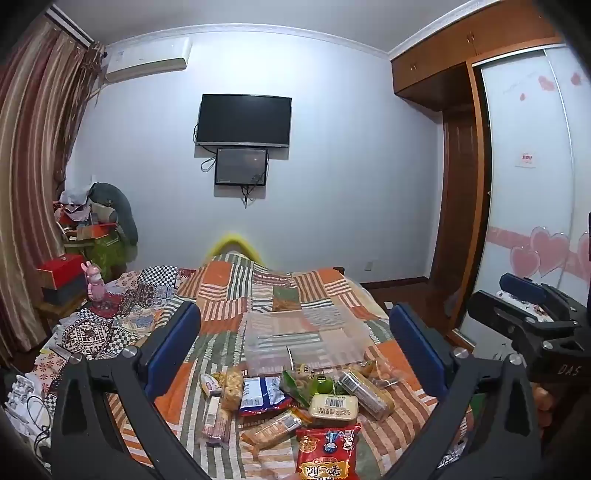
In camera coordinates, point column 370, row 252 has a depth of 213.2 centimeters.
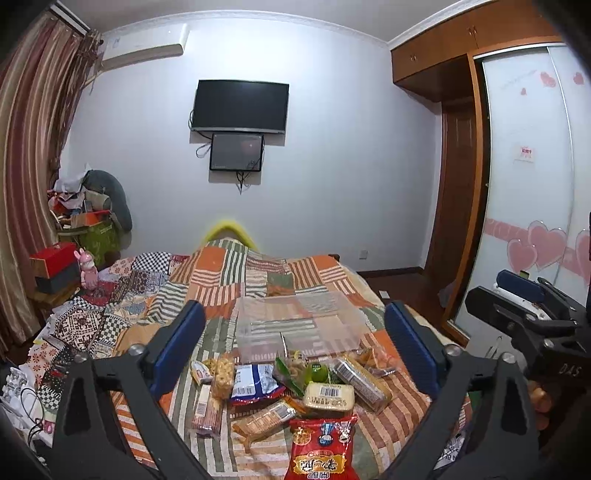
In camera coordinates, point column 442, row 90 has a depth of 154.6 centimeters.
